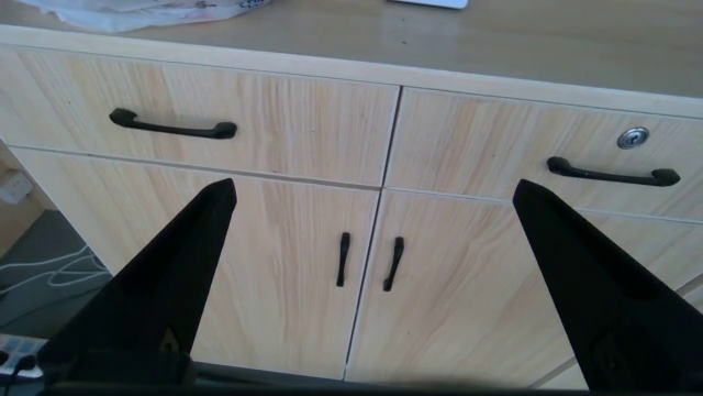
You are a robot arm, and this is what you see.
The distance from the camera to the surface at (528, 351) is 721 millimetres.
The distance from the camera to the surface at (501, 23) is 369 millimetres.
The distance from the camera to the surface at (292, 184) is 412 millimetres.
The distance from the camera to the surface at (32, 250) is 1224 millimetres.
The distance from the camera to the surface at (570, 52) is 339 millimetres.
